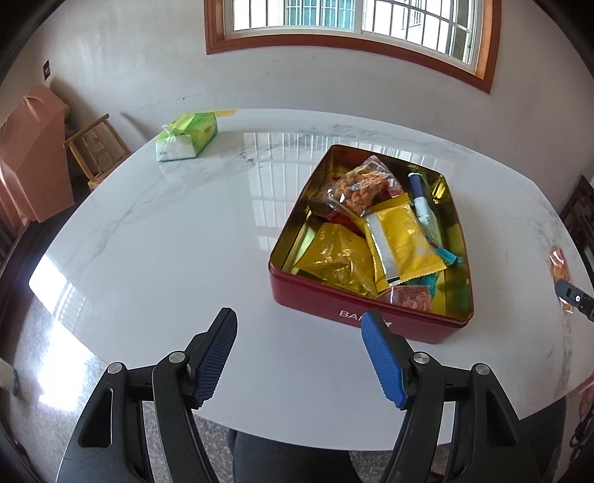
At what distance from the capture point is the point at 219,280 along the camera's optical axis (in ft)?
0.71

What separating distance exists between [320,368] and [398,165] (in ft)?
0.93

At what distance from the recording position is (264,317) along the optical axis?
0.642 feet

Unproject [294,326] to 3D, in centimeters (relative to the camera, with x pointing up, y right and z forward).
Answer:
(-6.5, -0.3, 19.1)

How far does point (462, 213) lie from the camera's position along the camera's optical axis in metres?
0.30

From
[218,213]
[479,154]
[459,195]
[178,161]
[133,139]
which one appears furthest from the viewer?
[133,139]

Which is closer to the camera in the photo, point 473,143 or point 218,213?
point 218,213

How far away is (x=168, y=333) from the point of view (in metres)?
0.18

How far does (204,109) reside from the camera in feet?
3.44

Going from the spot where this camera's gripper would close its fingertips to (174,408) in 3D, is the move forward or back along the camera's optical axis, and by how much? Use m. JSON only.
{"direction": "back", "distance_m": 0.084}

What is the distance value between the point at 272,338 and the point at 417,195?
22.6 centimetres

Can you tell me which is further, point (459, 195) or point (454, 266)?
point (459, 195)

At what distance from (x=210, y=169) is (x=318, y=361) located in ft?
1.10

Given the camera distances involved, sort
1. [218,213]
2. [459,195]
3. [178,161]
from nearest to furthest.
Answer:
[218,213] → [459,195] → [178,161]

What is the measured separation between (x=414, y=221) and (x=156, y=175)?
0.42m

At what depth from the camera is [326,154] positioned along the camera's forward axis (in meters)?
0.28

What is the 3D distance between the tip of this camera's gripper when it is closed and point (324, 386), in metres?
0.08

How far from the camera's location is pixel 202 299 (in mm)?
204

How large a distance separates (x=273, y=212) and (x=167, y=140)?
27.6 centimetres

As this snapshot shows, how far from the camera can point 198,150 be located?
0.38 meters

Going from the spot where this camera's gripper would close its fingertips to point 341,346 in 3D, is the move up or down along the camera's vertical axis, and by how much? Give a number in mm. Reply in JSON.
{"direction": "down", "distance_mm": 45}

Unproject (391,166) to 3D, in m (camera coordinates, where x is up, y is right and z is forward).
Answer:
(0.125, 0.137, 0.298)

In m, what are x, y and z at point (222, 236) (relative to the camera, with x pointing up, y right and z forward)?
(0.018, -0.088, 0.256)

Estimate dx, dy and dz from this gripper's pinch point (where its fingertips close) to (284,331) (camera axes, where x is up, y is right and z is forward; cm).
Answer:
(-3.4, -1.1, 5.7)

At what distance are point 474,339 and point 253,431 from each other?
226 millimetres

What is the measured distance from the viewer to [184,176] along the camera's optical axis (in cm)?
34.1

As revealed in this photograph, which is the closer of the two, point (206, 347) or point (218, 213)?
point (206, 347)
